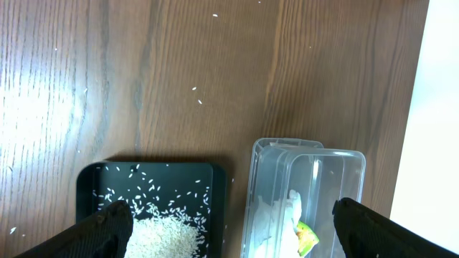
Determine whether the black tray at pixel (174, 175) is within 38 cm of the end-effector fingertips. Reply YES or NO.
YES
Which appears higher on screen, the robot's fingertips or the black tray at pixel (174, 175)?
the black tray at pixel (174, 175)
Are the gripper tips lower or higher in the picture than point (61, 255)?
higher
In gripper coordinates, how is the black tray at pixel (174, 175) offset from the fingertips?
8.4 cm left, 14.3 cm down, 21.1 cm forward
